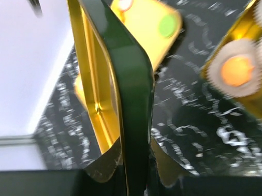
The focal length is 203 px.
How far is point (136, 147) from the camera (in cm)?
8.8
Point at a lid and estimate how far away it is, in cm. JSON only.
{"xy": [132, 91], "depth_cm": 7.1}
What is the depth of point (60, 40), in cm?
62.5
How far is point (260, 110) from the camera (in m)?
0.270
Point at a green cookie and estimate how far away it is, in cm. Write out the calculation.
Pixel: (168, 24)
Edge pixels: (160, 33), (175, 18)
Apparent size = sqrt((175 - 160)**2 + (33 - 18)**2) = 21 px
Actual size ~ 3.9 cm
Distance from the camera = focal length * actual size / apparent size = 203 * 3.9 / 21 = 37.7 cm
